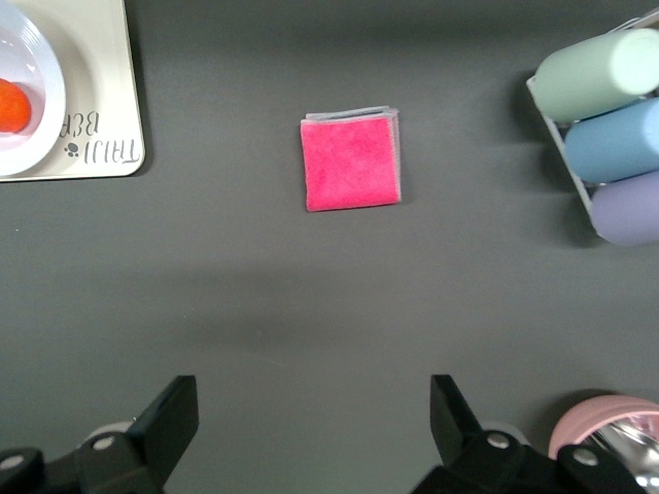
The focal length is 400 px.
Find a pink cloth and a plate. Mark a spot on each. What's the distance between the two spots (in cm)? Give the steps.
Pink cloth: at (348, 146), depth ~ 50.1 cm
Plate: at (28, 61), depth ~ 52.9 cm
Offset in the image plane ~ 44.4 cm
Depth offset = 52.9 - 50.1 = 2.8 cm
Total distance = sqrt(offset in the image plane**2 + depth offset**2) = sqrt(44.4**2 + 2.8**2) = 44.5 cm
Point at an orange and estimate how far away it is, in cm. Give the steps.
Position in the image: (14, 103)
Edge pixels: (15, 84), (15, 132)
Apparent size = 132 - 84 = 48 px
Actual size ~ 6.0 cm
Depth = focal length * actual size / apparent size = 400 * 6.0 / 48 = 50.0 cm
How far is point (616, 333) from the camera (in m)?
0.539
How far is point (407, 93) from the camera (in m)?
0.498
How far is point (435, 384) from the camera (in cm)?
14.5
